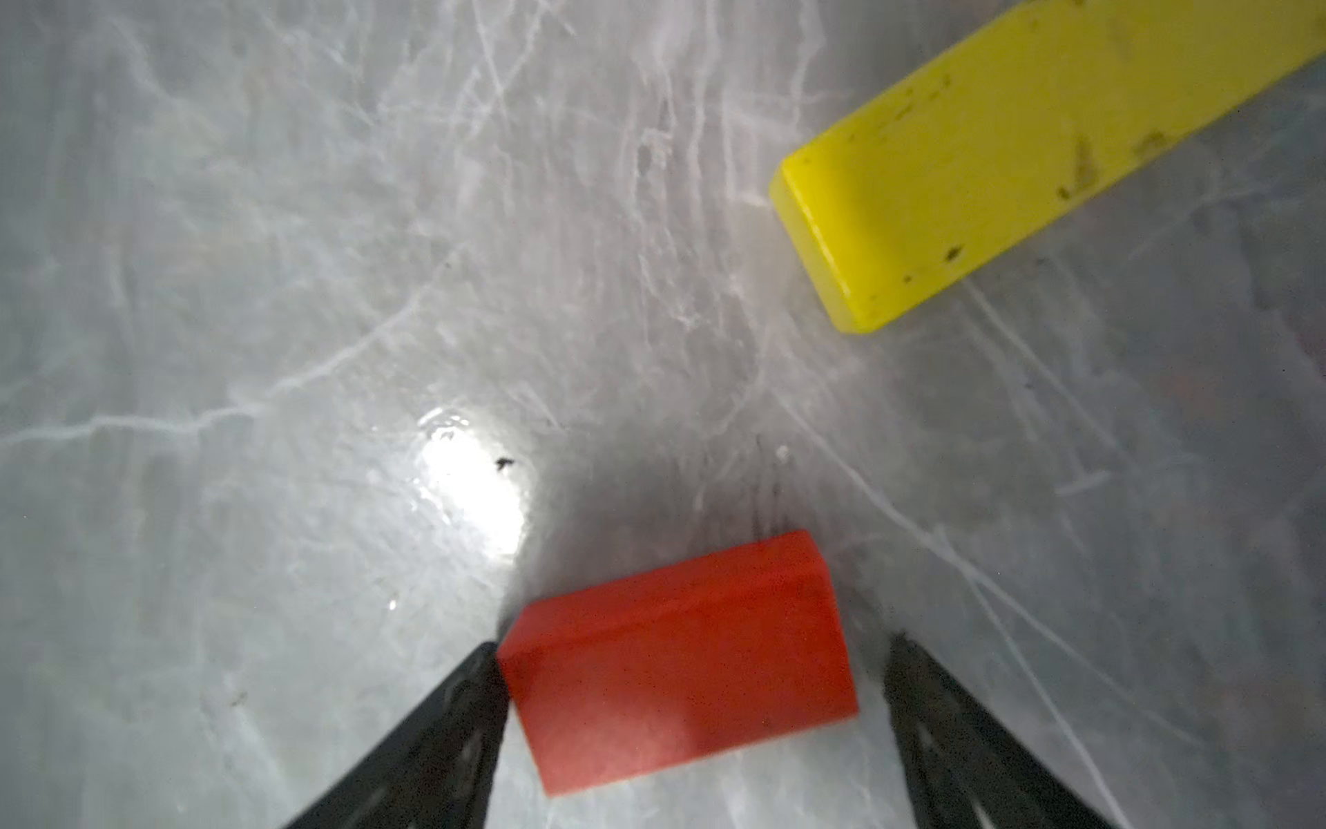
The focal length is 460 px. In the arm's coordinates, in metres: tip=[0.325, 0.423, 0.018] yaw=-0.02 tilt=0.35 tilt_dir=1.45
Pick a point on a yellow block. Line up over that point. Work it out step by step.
Yellow block: at (1079, 84)
Spot straight below the gripper: (679, 671)
Error right in the image ~ 0.058 m
Error up in the image ~ 0.098 m
Image right, in the arm's axes = (cos(yaw), sin(yaw)) = (cos(-0.02), sin(-0.02)) = (1.000, -0.020)
Image up, in the arm's axes = (-sin(yaw), cos(yaw)) = (0.020, 1.000)
Move = error right * image right + error up * image up = 0.058 * (1.000, -0.020) + 0.098 * (0.020, 1.000) = (0.060, 0.097) m
New position = tip + move = (0.325, 0.423) + (0.060, 0.097) = (0.385, 0.520) m
Distance to move = sqrt(0.060**2 + 0.097**2) = 0.114 m
Lined up to begin with (within 0.02 m)? 0.114 >= 0.02, so no
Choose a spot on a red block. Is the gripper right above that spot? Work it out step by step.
Red block: at (688, 660)
Spot straight below the gripper: (679, 671)
Error right in the image ~ 0.002 m
Error up in the image ~ 0.011 m
Image right, in the arm's axes = (cos(yaw), sin(yaw)) = (cos(-0.02), sin(-0.02)) = (1.000, -0.020)
Image up, in the arm's axes = (-sin(yaw), cos(yaw)) = (0.020, 1.000)
Move = error right * image right + error up * image up = 0.002 * (1.000, -0.020) + 0.011 * (0.020, 1.000) = (0.002, 0.011) m
New position = tip + move = (0.325, 0.423) + (0.002, 0.011) = (0.327, 0.434) m
Distance to move = sqrt(0.002**2 + 0.011**2) = 0.011 m
Lined up (within 0.02 m)? 0.011 < 0.02, so yes
